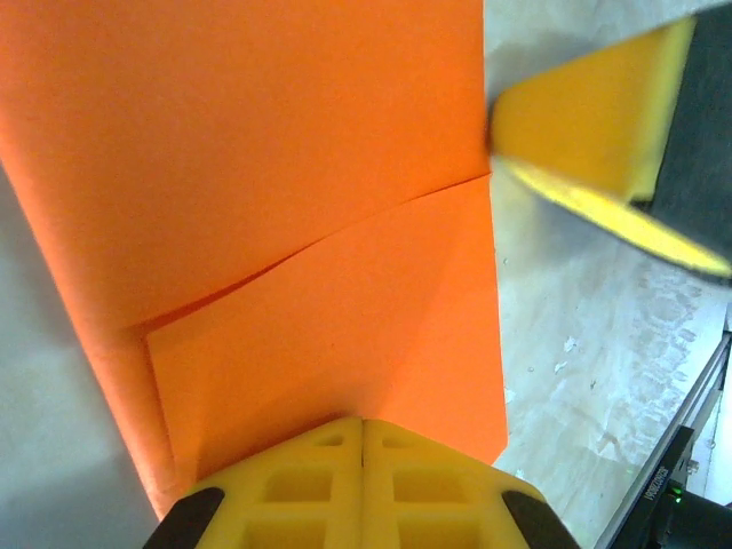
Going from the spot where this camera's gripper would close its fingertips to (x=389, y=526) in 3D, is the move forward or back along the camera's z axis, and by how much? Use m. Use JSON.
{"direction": "back", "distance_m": 0.037}

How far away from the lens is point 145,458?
0.065 metres

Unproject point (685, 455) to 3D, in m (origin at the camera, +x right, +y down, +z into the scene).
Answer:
(0.281, 0.152, 0.382)

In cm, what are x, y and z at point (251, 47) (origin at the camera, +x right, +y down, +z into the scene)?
(-1.6, -3.4, 6.5)

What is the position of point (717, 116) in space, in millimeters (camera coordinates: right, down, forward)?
(66, -30, 82)

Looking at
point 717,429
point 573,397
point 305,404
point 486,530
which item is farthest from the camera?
point 717,429

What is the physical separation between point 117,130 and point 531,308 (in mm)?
128

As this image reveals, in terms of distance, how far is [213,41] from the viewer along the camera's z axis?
0.061 meters

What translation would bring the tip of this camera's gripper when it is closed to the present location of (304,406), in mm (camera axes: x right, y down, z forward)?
(-11, -11, -11)

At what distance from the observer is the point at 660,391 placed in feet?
1.020

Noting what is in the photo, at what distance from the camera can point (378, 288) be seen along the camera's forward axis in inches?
3.60

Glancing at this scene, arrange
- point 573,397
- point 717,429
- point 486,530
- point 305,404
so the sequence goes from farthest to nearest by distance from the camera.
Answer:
1. point 717,429
2. point 573,397
3. point 305,404
4. point 486,530

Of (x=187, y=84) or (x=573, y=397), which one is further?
(x=573, y=397)

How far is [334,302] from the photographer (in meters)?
0.084

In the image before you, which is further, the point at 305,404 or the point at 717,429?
the point at 717,429

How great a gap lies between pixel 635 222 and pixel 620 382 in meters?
0.171

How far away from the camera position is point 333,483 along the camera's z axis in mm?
67

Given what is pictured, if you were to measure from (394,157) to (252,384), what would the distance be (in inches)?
1.97

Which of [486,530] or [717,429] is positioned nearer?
[486,530]

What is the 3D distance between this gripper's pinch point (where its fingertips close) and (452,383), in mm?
34

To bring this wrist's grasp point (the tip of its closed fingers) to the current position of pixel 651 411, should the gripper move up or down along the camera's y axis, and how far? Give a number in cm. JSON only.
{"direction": "down", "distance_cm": 5.5}

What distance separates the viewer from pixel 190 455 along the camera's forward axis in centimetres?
6.9

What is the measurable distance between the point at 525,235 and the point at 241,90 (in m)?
0.098

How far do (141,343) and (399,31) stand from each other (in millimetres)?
71

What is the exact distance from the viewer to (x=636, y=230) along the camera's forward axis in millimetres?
106

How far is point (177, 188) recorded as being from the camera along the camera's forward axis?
2.41 inches

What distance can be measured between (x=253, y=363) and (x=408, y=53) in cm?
6.5
